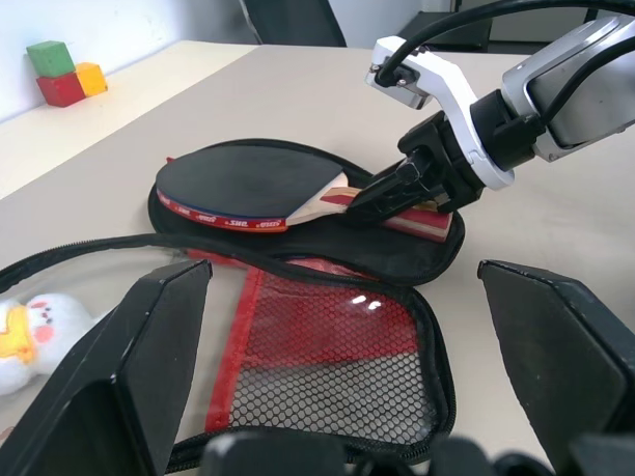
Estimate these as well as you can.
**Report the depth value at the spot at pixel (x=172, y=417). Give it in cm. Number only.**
8

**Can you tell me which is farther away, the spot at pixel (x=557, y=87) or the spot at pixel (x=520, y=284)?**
spot at pixel (x=557, y=87)

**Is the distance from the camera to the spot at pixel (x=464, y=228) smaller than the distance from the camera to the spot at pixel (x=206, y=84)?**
Yes.

